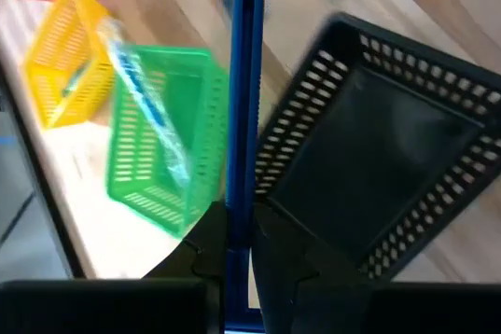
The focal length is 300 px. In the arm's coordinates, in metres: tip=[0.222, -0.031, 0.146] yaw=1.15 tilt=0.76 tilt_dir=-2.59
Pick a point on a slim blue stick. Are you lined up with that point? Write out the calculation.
Slim blue stick: at (237, 111)
Where the gripper would land if it went straight down: (347, 204)
Offset right in the image ≈ 0.010 m, after correcting for the viewing angle (in raw pixels, the point is left of the landing spot)
Offset up in the image ≈ 0.036 m
Image right, in the arm's axes = (cos(yaw), sin(yaw)) = (cos(1.15), sin(1.15)) = (0.408, 0.913)
Image up, in the arm's axes = (-sin(yaw), cos(yaw)) = (-0.913, 0.408)
Move = offset right · image right + offset up · image up = 0.010 · (0.408, 0.913) + 0.036 · (-0.913, 0.408) = (-0.029, 0.024) m
New position = tip + move = (0.222, -0.031) + (-0.029, 0.024) = (0.193, -0.007) m
Distance to move = √((-0.029)² + 0.024²) = 0.038 m
Lined up (within 0.02 m)? 0.038 ≥ 0.02, so no
